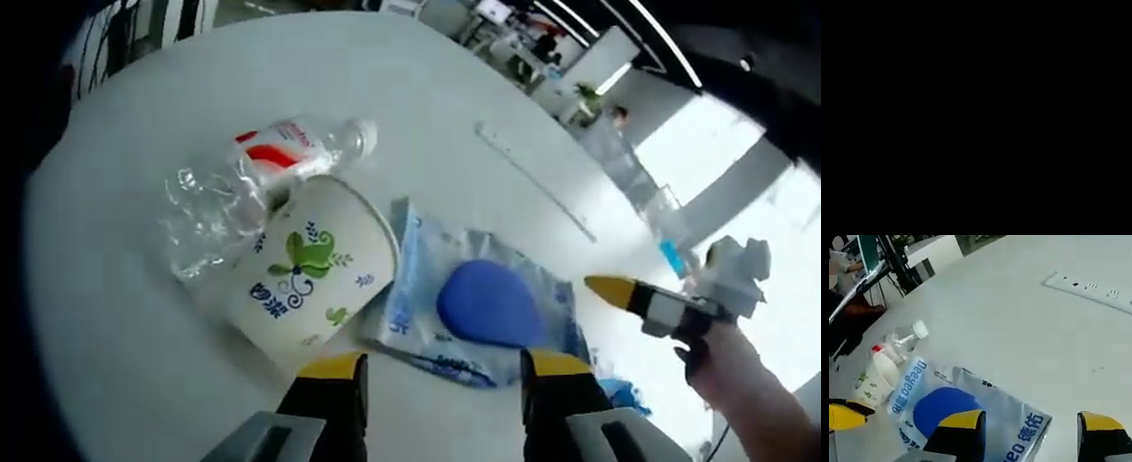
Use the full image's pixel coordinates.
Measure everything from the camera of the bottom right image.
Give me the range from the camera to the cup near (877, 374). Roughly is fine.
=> 24 cm
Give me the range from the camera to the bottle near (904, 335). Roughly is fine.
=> 30 cm
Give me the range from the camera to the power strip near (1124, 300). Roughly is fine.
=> 20 cm
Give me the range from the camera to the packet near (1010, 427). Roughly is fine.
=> 16 cm
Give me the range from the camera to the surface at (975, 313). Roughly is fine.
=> 33 cm
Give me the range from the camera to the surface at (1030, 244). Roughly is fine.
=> 51 cm
